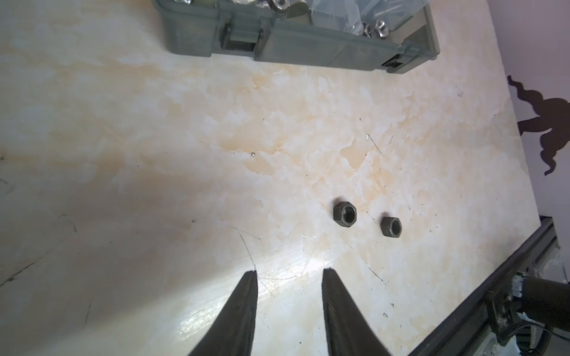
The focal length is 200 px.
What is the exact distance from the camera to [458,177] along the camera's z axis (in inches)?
12.66

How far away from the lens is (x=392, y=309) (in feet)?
0.72

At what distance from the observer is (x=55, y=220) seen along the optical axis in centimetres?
11.3

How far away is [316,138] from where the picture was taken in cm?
20.3

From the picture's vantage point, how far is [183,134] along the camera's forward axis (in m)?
0.15

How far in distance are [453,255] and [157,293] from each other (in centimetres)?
36.5

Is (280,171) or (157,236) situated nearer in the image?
(157,236)

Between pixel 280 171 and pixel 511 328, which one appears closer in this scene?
pixel 280 171

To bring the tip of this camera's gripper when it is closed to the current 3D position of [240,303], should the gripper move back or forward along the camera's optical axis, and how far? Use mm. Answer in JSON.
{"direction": "back", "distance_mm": 23}

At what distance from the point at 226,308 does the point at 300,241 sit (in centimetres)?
11.7

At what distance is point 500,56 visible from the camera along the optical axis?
1.762 feet

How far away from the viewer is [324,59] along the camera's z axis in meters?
0.20

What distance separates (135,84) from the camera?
138 millimetres

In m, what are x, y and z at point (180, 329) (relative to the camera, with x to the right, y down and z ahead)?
(-0.071, 0.100, 0.132)

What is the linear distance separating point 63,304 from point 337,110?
0.813 ft

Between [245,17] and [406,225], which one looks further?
[406,225]

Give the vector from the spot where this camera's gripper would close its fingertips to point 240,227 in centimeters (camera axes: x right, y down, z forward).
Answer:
(-3.6, -0.8, 6.4)

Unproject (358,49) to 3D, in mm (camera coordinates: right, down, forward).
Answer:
(68, -108, 191)

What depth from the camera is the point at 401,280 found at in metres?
0.23

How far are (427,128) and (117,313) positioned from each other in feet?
1.26

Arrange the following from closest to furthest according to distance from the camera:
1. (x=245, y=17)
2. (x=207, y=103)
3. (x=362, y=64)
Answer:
1. (x=245, y=17)
2. (x=207, y=103)
3. (x=362, y=64)

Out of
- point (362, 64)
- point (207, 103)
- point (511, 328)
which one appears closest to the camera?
point (207, 103)

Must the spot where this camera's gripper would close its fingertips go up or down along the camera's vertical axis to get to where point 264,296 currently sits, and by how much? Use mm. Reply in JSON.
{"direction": "down", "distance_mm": 44}

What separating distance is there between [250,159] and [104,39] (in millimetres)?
123

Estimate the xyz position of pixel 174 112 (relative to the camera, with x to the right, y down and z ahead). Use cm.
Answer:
(-8.3, -4.0, 14.7)

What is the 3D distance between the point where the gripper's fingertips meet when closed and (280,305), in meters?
0.09

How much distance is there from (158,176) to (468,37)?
60.3cm
